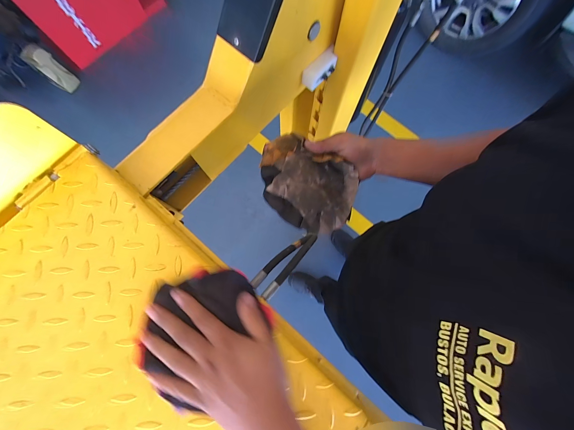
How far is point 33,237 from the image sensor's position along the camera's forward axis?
0.33 meters

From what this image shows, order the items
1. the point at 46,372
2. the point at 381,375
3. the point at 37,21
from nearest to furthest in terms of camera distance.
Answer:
the point at 46,372 → the point at 381,375 → the point at 37,21

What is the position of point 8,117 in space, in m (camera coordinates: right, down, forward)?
(-0.334, -0.117, 0.300)

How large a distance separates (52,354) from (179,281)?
16.9 centimetres

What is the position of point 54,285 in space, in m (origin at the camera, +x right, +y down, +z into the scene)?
(-0.297, 0.090, 0.319)

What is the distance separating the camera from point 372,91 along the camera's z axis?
34.89 inches

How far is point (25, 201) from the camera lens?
344mm

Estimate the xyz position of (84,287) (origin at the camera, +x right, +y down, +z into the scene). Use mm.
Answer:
(-257, 93, 318)

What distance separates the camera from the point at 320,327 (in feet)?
3.99

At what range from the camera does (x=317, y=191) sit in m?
0.38

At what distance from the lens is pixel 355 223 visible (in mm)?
1597

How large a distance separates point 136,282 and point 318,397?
0.27 meters

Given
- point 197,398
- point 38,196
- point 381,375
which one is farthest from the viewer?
point 381,375

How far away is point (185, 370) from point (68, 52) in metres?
2.24

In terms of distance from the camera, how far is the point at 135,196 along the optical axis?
0.36m

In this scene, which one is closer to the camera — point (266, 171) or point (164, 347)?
point (164, 347)

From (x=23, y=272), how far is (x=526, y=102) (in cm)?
247.6

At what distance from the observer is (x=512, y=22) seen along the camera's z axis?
4.795 feet

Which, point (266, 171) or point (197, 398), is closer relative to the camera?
point (197, 398)

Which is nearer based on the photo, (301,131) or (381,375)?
(381,375)

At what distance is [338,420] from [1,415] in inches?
15.19

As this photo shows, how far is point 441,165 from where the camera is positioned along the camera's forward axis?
0.42 m

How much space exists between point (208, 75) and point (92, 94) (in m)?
2.07
